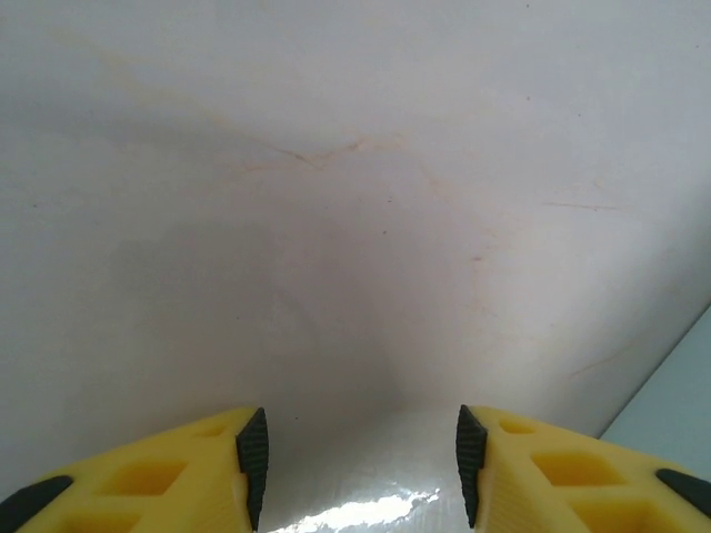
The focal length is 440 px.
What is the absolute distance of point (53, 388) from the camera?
81mm

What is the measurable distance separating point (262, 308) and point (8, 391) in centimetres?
4.8

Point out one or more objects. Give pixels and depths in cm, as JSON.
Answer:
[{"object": "box", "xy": [672, 382], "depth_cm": 12.3}]

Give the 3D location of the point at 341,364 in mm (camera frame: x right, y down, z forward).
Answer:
(-3, 22, 99)

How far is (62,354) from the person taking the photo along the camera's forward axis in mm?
82

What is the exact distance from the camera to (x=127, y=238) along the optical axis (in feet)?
0.279

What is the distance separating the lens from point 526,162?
11.6cm

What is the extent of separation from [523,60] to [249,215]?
84 mm

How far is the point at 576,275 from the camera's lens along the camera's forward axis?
12.2cm

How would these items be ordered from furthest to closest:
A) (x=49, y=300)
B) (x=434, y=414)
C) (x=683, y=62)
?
(x=683, y=62) > (x=434, y=414) > (x=49, y=300)

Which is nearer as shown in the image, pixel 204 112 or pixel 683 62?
pixel 204 112

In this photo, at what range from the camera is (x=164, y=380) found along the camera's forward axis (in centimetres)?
8.7

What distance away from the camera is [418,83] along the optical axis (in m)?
0.106

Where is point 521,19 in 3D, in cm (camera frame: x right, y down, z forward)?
(4.4, -6.6, 11.6)

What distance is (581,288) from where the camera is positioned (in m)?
0.123

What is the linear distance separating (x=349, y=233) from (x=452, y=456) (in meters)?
0.062

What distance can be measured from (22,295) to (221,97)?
0.054 meters
